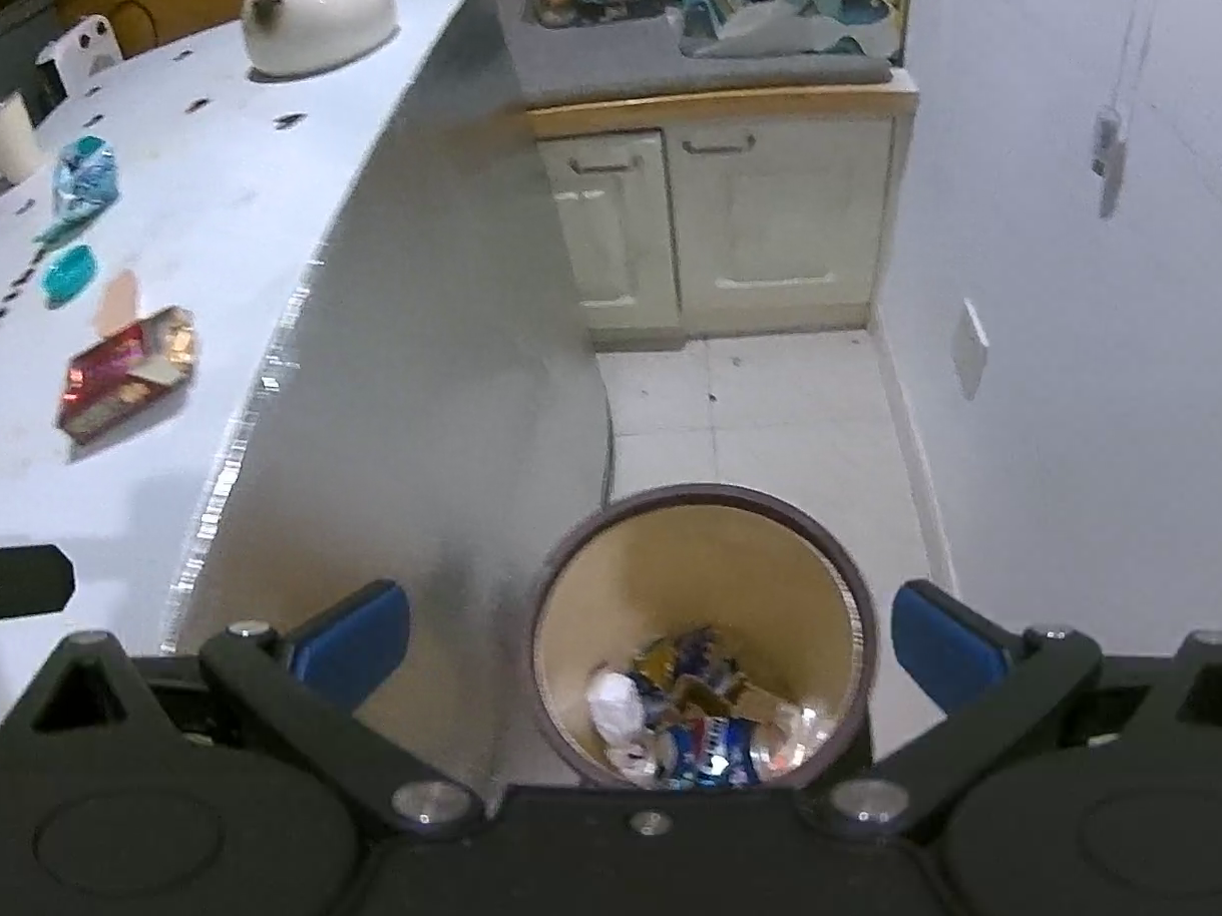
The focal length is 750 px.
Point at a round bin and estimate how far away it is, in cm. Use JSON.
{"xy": [671, 559], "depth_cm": 61.9}
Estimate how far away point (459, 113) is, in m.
0.68
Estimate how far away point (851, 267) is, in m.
1.24
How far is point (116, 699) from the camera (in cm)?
6.2
